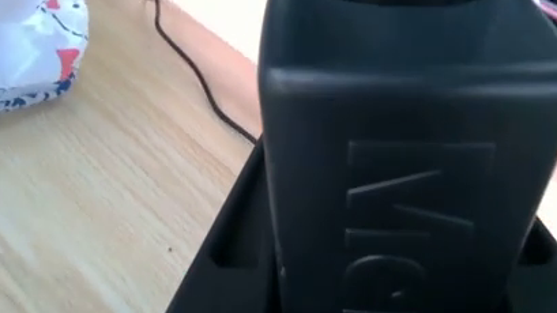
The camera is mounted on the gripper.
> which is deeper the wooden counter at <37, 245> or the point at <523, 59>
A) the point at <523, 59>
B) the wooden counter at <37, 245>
B
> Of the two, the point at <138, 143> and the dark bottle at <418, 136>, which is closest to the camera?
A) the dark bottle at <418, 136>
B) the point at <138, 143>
A
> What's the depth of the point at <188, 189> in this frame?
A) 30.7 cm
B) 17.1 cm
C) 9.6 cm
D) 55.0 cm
A
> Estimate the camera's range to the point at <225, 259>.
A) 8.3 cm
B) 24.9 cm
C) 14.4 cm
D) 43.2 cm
A
